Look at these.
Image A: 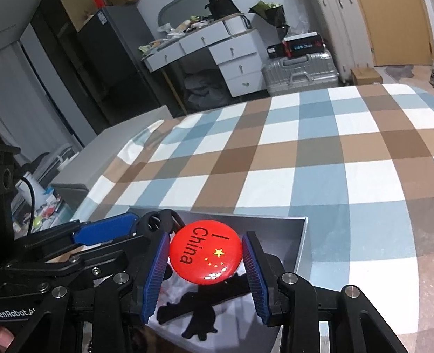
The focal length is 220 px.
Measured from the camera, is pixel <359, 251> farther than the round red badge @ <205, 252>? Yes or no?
Yes
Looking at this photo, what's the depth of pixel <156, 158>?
454 mm
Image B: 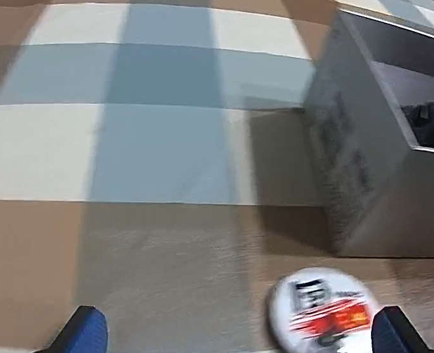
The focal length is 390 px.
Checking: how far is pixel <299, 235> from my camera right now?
159 mm
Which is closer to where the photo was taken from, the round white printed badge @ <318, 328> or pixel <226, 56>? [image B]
The round white printed badge @ <318, 328>
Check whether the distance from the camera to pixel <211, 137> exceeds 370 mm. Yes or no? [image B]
No
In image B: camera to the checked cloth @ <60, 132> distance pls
178 mm
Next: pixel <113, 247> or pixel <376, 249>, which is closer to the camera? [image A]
Pixel <113, 247>
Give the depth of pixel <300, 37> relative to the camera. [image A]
1003 mm
